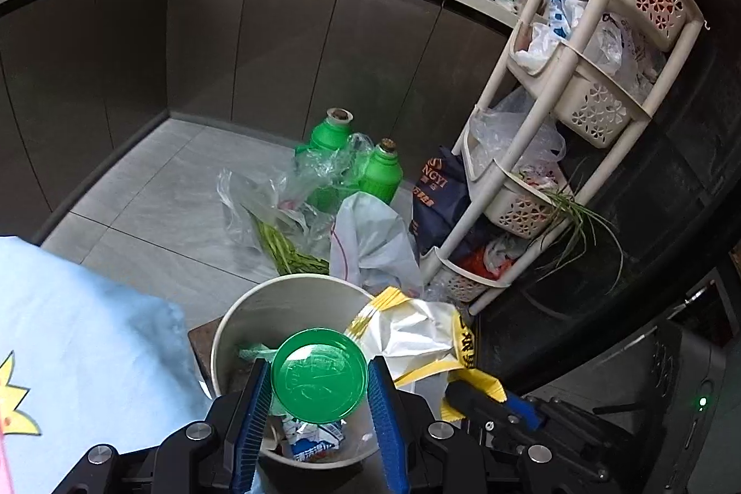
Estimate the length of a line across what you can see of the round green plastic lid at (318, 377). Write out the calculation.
Real span ≈ 3.6 cm
Edges: (316, 329), (321, 423)
Apparent span = √((321 − 316)² + (423 − 329)²) = 94 px
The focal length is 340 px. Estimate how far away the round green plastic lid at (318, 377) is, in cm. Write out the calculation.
Distance from the camera = focal length × real span / apparent span = 340 × 3.6 / 94 = 13.0 cm
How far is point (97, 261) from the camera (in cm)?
80.5
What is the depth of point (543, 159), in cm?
59.2
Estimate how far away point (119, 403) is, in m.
0.159
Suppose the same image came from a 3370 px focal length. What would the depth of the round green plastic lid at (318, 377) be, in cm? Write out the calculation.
Distance from the camera = focal length × real span / apparent span = 3370 × 3.6 / 94 = 129.1 cm
